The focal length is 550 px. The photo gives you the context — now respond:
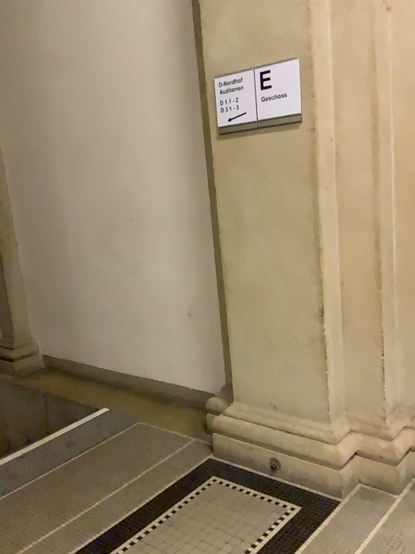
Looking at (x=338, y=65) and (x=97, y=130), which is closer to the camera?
(x=338, y=65)

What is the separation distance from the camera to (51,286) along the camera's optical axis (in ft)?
13.7

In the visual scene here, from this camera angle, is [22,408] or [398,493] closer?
[398,493]

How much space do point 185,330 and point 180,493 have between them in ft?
3.55

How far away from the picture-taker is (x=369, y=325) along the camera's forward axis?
237 cm

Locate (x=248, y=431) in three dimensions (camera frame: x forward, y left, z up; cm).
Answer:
(265, -20, -75)

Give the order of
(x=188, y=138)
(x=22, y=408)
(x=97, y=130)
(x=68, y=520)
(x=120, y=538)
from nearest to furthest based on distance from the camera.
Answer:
(x=120, y=538)
(x=68, y=520)
(x=188, y=138)
(x=97, y=130)
(x=22, y=408)

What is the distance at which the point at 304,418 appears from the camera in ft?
8.26

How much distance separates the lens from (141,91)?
10.4 feet

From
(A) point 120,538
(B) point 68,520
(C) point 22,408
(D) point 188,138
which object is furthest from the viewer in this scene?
(C) point 22,408

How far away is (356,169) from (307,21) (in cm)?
61

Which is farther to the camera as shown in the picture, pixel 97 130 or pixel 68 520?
pixel 97 130

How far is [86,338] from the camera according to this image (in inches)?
158

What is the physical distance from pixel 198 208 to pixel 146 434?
1.31 m

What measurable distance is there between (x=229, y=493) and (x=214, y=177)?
4.72 feet

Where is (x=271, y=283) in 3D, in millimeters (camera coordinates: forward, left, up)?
(2466, -286, -30)

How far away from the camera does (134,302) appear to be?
360 centimetres

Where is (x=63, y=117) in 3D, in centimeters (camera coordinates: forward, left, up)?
(366, 95, 105)

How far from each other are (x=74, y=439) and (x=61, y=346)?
1.28 m

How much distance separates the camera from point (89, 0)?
329 centimetres

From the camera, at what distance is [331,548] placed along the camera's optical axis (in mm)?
2034

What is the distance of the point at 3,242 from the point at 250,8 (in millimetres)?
2829

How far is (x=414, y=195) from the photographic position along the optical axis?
2.28 m
